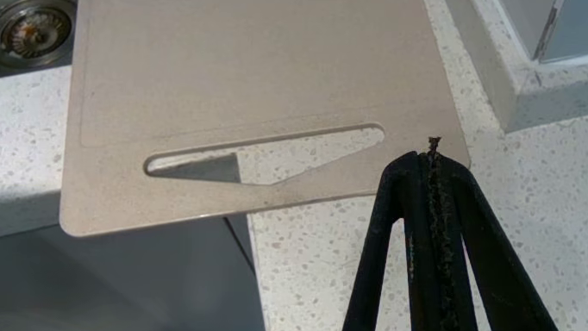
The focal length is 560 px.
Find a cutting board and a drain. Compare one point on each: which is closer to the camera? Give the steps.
Cutting board: pixel (257, 41), depth ~ 36.6 cm
Drain: pixel (28, 37), depth ~ 66.1 cm
Comparison: 36.6 < 66.1
Answer: cutting board
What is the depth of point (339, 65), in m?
0.353
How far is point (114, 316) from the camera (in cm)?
52.9
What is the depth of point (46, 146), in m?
0.332
